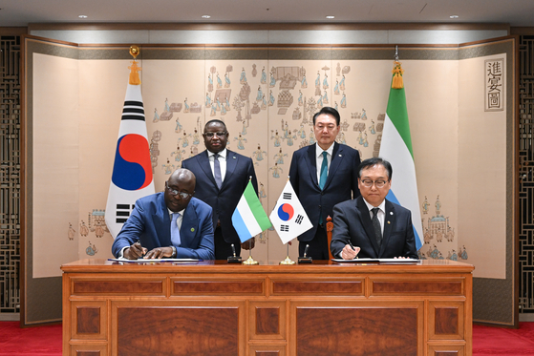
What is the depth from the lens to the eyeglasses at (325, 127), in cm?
374.2
